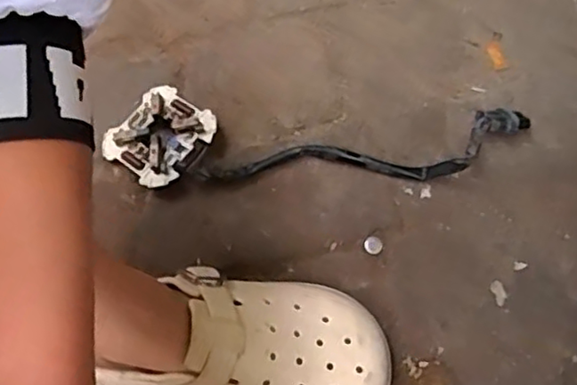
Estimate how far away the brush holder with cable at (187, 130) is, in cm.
56.3
